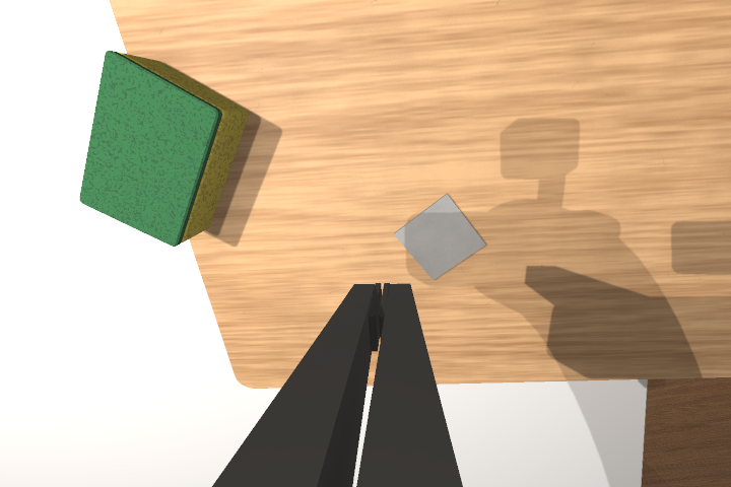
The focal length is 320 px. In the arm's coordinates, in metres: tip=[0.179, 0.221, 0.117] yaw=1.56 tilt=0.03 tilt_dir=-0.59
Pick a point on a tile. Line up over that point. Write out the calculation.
Tile: at (440, 237)
Where the gripper would land: (400, 198)
Gap right in the picture ≈ 0.031 m
Gap up in the picture ≈ -0.032 m
Picture right, in the arm's axes = (cos(yaw), sin(yaw)) = (cos(1.56), sin(1.56)) = (0.011, 1.000)
Picture up, in the arm's axes = (-sin(yaw), cos(yaw)) = (-1.000, 0.011)
Move = gap right × picture right + gap up × picture up = 0.031 × (0.011, 1.000) + (-0.032) × (-1.000, 0.011) = (0.032, 0.031) m
New position = tip + move = (0.179, 0.221) + (0.032, 0.031) = (0.211, 0.252) m
Length of the move = √(0.032² + 0.031²) = 0.045 m
Lined up to begin with (within 0.02 m)? 0.045 ≥ 0.02, so no
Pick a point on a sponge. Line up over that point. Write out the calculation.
Sponge: at (158, 148)
Where the gripper would land: (400, 198)
Gap right in the picture ≈ -0.146 m
Gap up in the picture ≈ 0.043 m
Picture right, in the arm's axes = (cos(yaw), sin(yaw)) = (cos(1.56), sin(1.56)) = (0.011, 1.000)
Picture up, in the arm's axes = (-sin(yaw), cos(yaw)) = (-1.000, 0.011)
Move = gap right × picture right + gap up × picture up = -0.146 × (0.011, 1.000) + 0.043 × (-1.000, 0.011) = (-0.045, -0.146) m
New position = tip + move = (0.179, 0.221) + (-0.045, -0.146) = (0.134, 0.075) m
Length of the move = √((-0.045)² + (-0.146)²) = 0.153 m
Lined up to begin with (within 0.02 m)? 0.153 ≥ 0.02, so no
